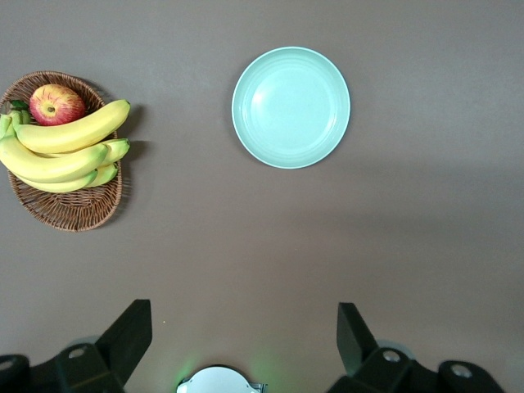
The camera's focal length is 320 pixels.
The wicker basket seen at 70,213 doesn't move. Which direction in the frame, up or down, does the mint-green plate seen at 290,106 have to travel to reach it?
a. up
b. down
b. down
The wicker basket seen at 70,213 doesn't move. Which way, right or left, does the mint-green plate seen at 290,106 need to travel in the image to reach it?
a. left
b. right
a. left
With the gripper camera view in mind, would the mint-green plate seen at 290,106 be narrower than 0.098 m?
a. No
b. Yes
a. No
